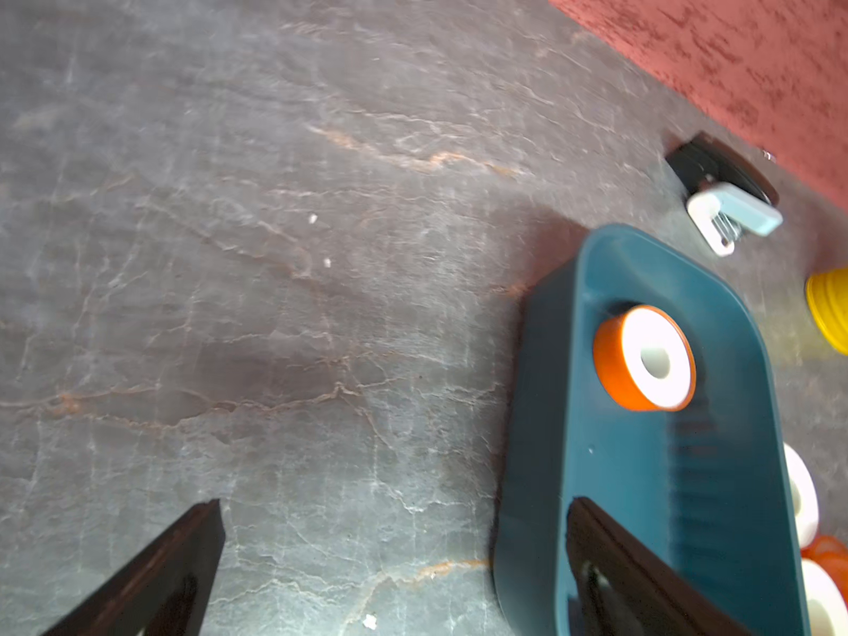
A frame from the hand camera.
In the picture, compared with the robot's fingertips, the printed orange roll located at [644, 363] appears higher.
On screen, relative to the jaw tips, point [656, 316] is higher.
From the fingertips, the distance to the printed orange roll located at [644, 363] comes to 257 mm.
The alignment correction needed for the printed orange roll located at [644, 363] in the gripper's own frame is 190 mm to the right and 63 mm down.
